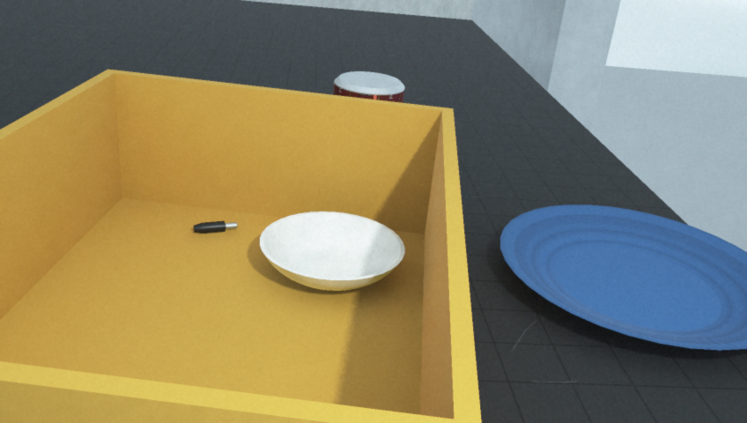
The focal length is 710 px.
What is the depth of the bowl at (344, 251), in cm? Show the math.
True size ≈ 11.1 cm
Endpoints: (262, 251), (403, 251)
Size in the image = 403 - 262 = 141 px
Distance = focal length × true size / size in the image = 710 × 11.1 / 141 = 55.9 cm
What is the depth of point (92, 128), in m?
0.574
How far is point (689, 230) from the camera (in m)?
0.663
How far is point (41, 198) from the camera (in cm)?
50.5
